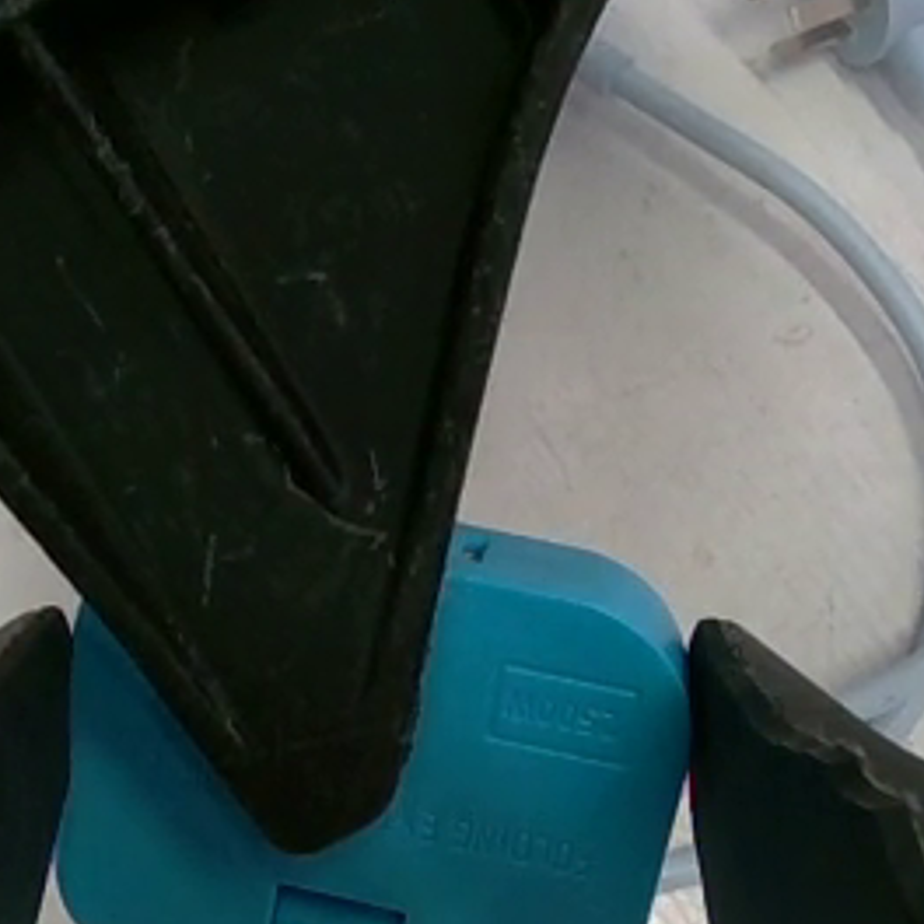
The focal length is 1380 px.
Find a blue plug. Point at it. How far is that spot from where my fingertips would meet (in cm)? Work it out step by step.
Where the fingertips would meet: pixel (380, 653), depth: about 14.9 cm
Blue plug: pixel (488, 901), depth: about 14.1 cm
Ahead = object depth - fingertip depth = 14.1 - 14.9 = -0.8 cm
Right of the fingertips: about 1.1 cm
Down from the fingertips: about 2.5 cm
Straight-line distance = sqrt(ahead^2 + right^2 + down^2) = sqrt((-0.8)^2 + 1.1^2 + 2.5^2) = 2.8 cm
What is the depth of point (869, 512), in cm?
28.3
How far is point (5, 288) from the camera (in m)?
0.114
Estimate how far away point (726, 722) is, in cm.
12.7
